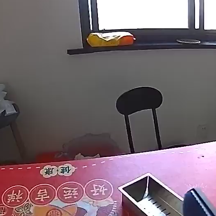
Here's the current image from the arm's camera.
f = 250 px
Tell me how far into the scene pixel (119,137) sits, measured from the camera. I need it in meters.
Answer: 1.58 metres.
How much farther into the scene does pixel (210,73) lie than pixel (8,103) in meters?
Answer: 0.34 metres.
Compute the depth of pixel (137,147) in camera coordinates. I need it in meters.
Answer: 1.63 metres.
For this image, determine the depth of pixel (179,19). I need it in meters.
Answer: 1.52 metres.
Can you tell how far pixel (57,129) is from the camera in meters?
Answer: 1.49 metres.
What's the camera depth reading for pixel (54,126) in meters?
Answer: 1.47 metres.
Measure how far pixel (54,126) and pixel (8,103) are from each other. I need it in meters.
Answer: 0.36 metres.
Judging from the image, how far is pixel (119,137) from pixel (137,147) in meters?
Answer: 0.15 metres.
